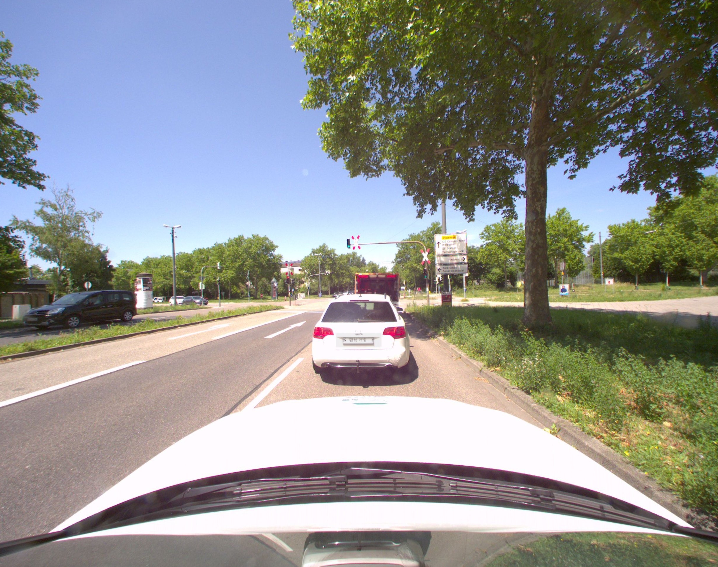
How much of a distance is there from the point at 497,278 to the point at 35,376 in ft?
209

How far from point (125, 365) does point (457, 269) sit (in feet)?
54.9

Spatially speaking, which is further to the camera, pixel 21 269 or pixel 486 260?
pixel 486 260

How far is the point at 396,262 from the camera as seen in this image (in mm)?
70241

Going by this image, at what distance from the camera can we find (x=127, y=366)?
5.97 m

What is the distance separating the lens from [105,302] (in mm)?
15260

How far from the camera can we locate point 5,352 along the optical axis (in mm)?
7174

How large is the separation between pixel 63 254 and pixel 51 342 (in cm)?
3038

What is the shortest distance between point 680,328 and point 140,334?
59.0 ft

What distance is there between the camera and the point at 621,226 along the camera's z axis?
47619 mm

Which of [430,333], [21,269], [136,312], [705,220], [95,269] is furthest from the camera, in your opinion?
[705,220]

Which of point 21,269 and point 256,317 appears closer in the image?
point 256,317

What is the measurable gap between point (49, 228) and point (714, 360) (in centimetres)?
4580

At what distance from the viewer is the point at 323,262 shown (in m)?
76.2

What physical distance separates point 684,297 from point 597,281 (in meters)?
44.5

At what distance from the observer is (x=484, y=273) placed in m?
60.8

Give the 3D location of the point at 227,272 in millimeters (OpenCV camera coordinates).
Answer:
(-34263, -2832, 74611)

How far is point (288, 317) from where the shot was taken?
55.3 ft

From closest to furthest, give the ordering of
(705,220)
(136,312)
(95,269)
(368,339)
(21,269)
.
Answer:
(368,339) < (136,312) < (21,269) < (95,269) < (705,220)

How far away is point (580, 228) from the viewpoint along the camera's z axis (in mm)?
45464

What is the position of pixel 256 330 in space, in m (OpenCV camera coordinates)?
(-3.96, 1.81, 11.05)

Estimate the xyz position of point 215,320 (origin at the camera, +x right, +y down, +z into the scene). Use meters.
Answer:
(-7.76, 2.00, 15.43)

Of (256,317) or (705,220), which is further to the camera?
(705,220)
